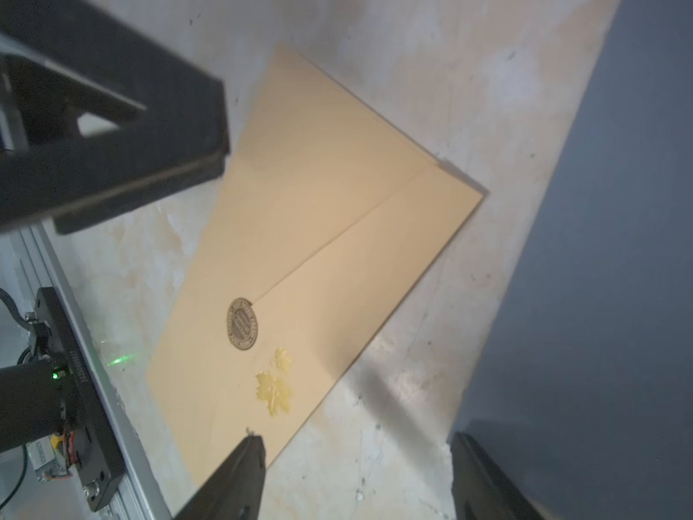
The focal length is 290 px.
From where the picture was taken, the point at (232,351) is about one hundred fifty-six millimetres away.
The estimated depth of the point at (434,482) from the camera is ninety-seven millimetres.
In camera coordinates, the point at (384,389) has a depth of one hundred seven millimetres.
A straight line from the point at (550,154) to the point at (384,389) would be eighty-eight millimetres long.
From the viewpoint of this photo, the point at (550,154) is seventy-eight millimetres away.
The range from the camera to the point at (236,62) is one hundred forty-six millimetres.
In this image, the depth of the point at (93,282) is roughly two hundred fifty-five millimetres.
